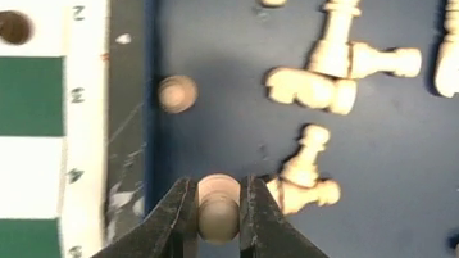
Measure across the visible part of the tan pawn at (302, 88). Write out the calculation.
Real span ≈ 3.9 cm
Edge pixels: (265, 81), (353, 98)
Span in the image = √((353 - 265)² + (98 - 81)²) = 90 px
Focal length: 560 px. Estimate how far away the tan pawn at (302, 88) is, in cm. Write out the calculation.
Depth = focal length · real span / span in the image = 560 · 3.9 / 90 = 24.3 cm
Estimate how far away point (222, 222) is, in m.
0.14
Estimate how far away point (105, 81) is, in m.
0.26
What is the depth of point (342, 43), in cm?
24.4
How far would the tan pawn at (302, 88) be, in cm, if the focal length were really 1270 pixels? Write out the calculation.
Depth = focal length · real span / span in the image = 1270 · 3.9 / 90 = 55.0 cm
